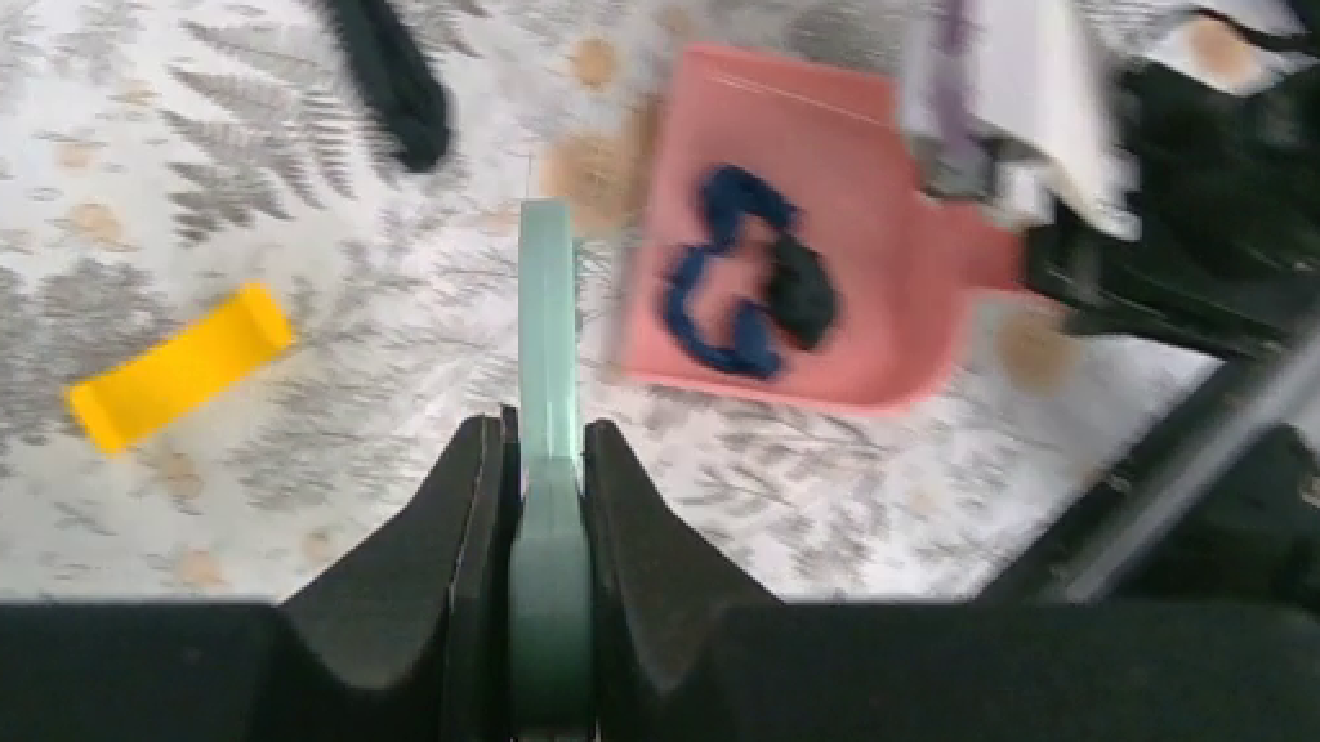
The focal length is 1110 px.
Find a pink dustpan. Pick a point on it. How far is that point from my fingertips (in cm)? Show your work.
Where the fingertips would meet: pixel (548, 430), depth: about 14.9 cm
Pink dustpan: pixel (782, 117), depth: about 46.4 cm
Forward = object depth - fingertip depth = 46.4 - 14.9 = 31.5 cm
Right of the fingertips: about 9.3 cm
Down from the fingertips: about -9.1 cm
Total distance = sqrt(forward^2 + right^2 + down^2) = sqrt(31.5^2 + 9.3^2 + (-9.1)^2) = 34.1 cm
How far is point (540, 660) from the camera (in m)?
0.101
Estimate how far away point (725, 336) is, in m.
0.441
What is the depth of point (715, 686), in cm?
4.1
